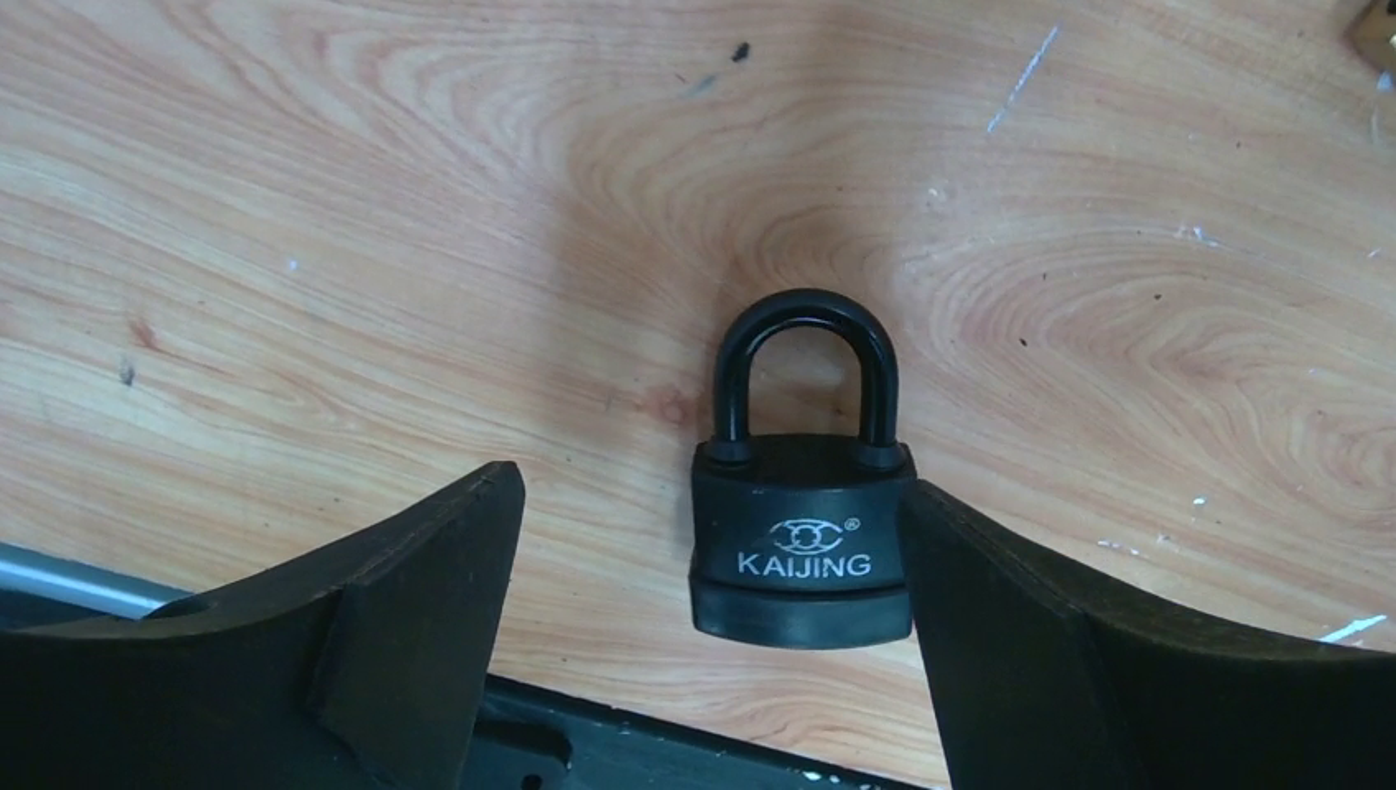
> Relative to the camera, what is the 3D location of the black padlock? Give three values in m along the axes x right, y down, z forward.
(0.020, 0.043, 0.166)
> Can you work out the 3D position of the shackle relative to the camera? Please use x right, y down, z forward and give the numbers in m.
(0.024, -0.021, 0.156)
